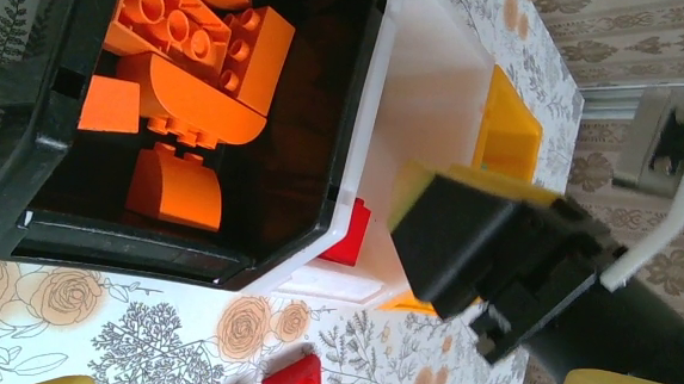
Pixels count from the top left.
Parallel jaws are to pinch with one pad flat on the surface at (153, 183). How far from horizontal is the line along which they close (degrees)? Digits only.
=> 2
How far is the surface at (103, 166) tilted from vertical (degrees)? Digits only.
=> 89
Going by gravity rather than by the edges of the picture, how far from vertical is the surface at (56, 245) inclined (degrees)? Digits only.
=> 45
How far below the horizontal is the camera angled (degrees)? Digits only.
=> 40
